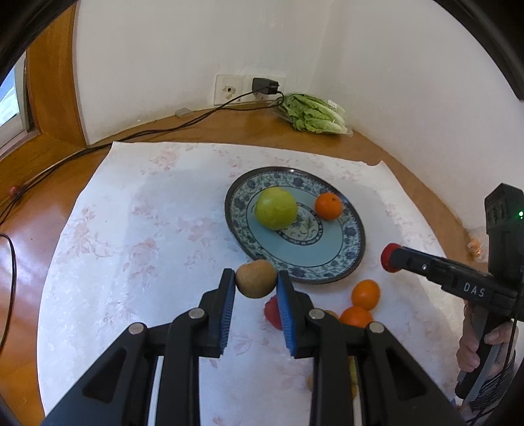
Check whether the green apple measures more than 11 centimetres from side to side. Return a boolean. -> false
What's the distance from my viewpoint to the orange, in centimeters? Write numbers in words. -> twenty-three centimetres
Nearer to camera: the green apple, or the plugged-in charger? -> the green apple
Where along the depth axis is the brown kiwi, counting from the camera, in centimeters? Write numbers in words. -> eleven centimetres
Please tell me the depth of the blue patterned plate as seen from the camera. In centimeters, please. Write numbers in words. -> twenty-one centimetres
